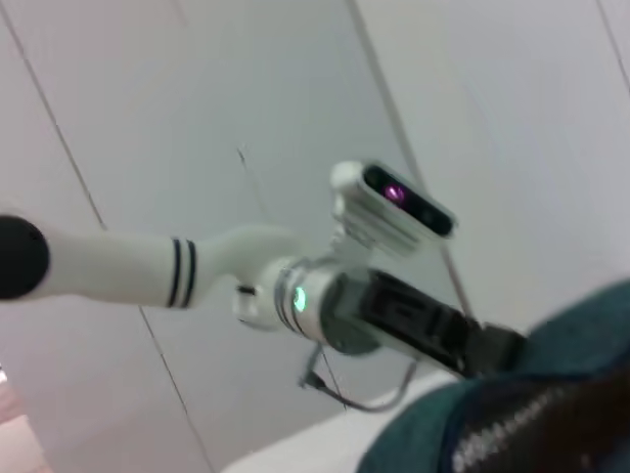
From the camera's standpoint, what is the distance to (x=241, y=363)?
4.961 ft

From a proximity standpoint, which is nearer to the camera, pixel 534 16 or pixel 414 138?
pixel 534 16

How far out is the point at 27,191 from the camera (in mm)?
1375

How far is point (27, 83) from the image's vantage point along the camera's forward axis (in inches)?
53.01

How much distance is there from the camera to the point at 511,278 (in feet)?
3.71

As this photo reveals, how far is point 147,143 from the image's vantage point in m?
1.38

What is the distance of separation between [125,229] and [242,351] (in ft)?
1.31

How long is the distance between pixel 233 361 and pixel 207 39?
749mm

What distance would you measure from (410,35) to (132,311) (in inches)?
34.63

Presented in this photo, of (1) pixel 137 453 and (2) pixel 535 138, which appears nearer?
(2) pixel 535 138

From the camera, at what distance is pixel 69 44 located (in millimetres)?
1342

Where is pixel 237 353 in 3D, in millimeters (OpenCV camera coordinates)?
(-188, 285, 1508)

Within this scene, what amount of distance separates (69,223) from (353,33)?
2.489 ft

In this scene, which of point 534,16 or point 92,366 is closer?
point 534,16

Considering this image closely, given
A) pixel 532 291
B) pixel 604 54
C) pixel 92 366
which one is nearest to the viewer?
pixel 604 54

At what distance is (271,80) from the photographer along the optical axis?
1.38m

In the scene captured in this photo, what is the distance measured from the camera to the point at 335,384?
58.61 inches

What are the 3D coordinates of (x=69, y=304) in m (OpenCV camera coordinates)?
(-0.568, 0.157, 1.450)

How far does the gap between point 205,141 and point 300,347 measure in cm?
54.1

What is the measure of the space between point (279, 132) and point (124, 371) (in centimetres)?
67.3

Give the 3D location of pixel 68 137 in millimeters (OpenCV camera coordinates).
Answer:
(-536, -214, 1368)

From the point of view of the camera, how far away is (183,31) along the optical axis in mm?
1356

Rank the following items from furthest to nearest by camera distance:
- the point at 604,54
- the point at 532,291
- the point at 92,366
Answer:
the point at 92,366 → the point at 532,291 → the point at 604,54
